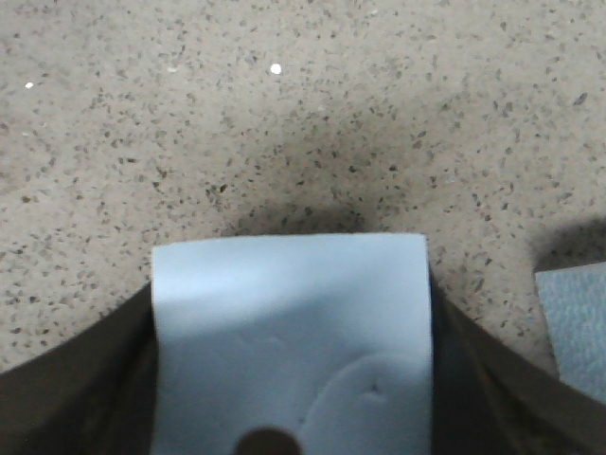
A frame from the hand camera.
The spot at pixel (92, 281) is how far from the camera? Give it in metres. I'd estimate 0.154 metres.
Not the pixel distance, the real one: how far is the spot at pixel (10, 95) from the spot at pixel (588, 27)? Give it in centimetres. It comes to 20.6 centimetres.
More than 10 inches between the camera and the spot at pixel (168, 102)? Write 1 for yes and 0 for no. 0
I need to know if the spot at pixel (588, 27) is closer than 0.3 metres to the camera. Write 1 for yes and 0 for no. 1
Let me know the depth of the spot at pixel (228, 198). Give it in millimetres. I'd say 158 millimetres.
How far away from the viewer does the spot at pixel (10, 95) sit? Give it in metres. It's roughly 0.165 metres from the lens.
